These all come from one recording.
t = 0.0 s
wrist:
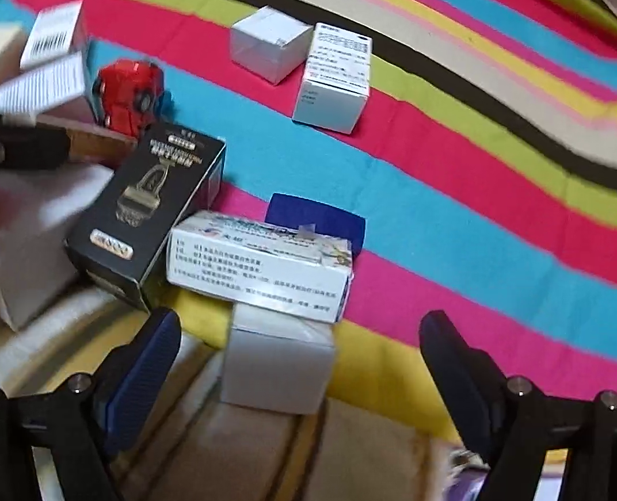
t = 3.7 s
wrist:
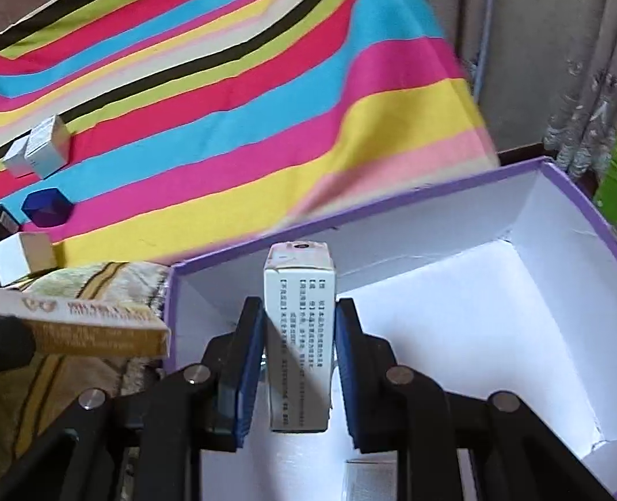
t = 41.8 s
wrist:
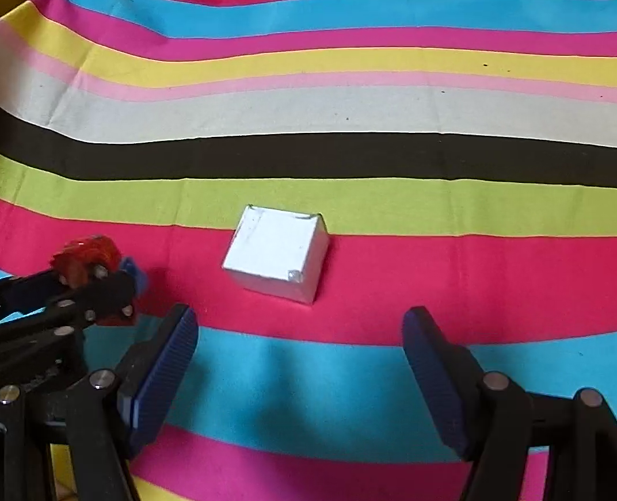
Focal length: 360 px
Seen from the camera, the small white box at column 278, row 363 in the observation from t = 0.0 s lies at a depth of 123 millimeters.
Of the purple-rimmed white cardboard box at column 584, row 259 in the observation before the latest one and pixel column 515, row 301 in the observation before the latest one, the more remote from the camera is pixel column 515, row 301 in the observation before the latest one.
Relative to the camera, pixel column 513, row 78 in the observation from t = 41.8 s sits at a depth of 257 millimeters.
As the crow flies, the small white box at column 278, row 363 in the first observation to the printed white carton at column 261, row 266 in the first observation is 37 millimeters.
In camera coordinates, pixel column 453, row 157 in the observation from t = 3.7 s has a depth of 238 millimeters.
